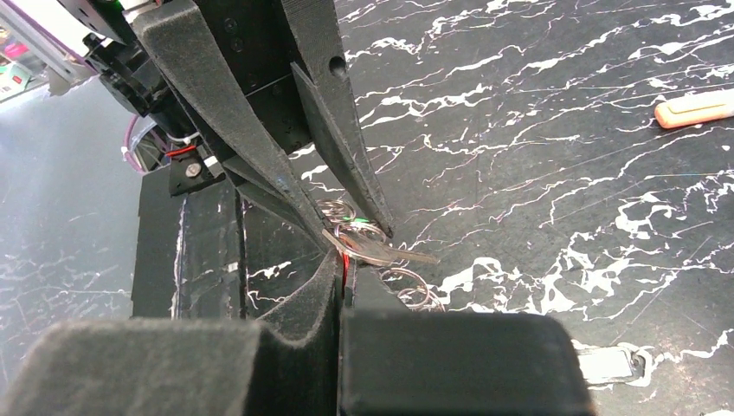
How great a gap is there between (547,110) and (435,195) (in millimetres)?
136

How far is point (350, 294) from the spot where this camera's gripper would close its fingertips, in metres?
0.053

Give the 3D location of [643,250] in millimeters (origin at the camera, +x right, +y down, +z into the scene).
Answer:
(200, 28, 269)

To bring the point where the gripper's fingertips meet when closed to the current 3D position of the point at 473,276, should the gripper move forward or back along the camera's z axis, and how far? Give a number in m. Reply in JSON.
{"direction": "forward", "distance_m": 0.144}

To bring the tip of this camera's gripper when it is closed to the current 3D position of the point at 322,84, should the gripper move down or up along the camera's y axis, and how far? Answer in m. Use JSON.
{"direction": "up", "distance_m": 0.070}

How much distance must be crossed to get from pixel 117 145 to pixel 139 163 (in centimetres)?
7.1

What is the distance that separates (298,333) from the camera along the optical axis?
0.066 m

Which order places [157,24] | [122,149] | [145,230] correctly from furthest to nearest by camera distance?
[122,149]
[145,230]
[157,24]

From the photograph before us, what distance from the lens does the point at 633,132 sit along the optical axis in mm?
318

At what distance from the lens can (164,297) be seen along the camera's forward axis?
362 millimetres

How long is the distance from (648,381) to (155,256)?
1.421 ft

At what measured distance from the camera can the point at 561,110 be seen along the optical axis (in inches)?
13.73

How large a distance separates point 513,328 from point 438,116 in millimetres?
373

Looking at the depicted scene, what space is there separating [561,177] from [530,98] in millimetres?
96

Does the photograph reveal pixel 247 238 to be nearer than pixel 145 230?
Yes

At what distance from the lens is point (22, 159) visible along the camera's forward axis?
22.60 inches

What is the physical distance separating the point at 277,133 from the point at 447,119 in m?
0.229

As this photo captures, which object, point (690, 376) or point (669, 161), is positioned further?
point (669, 161)

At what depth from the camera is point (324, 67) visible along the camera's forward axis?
154mm

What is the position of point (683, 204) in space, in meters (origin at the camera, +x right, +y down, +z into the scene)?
(0.236, -0.005, 0.278)

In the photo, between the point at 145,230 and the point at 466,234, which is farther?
the point at 145,230

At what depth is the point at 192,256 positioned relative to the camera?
15.01 inches

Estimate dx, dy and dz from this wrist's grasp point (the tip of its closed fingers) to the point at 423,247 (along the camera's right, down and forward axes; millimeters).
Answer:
(55, 12, 168)

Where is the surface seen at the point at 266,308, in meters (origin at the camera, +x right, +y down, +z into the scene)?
(-0.089, 0.084, 0.328)

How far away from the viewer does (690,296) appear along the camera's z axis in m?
0.247

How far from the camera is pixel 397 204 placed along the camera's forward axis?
345mm

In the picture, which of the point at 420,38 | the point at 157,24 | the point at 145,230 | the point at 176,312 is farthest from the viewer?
the point at 420,38
